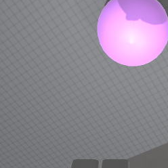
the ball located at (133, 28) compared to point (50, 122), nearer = ball located at (133, 28)
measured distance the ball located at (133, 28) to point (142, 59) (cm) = 3.0
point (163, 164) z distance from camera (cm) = 152.3
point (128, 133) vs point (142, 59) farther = point (128, 133)
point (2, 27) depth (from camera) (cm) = 32.0
